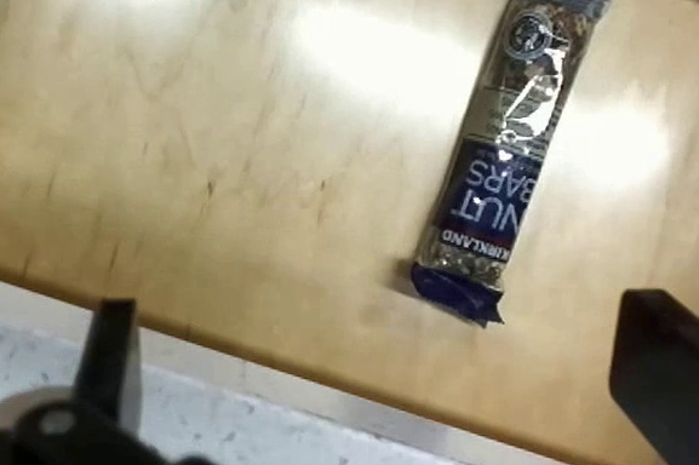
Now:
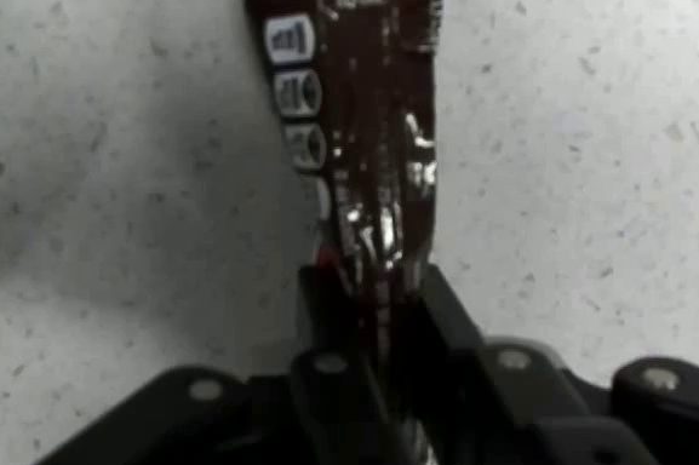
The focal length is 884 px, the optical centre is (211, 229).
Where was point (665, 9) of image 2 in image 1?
out of view
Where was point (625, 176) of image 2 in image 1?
out of view
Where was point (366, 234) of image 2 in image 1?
out of view
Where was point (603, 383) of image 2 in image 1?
out of view
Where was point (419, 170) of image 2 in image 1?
out of view
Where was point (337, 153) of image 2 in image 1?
out of view
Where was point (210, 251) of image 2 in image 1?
out of view
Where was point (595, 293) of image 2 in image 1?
out of view
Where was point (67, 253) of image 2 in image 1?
out of view
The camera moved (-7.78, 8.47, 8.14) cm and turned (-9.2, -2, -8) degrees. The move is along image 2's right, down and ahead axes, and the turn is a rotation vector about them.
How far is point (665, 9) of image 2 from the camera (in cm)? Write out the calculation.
Match in image 1: out of view, so can't triangulate
Estimated depth: about 16.6 cm
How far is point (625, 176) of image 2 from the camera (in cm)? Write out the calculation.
Match in image 1: out of view, so can't triangulate
Estimated depth: about 17.5 cm
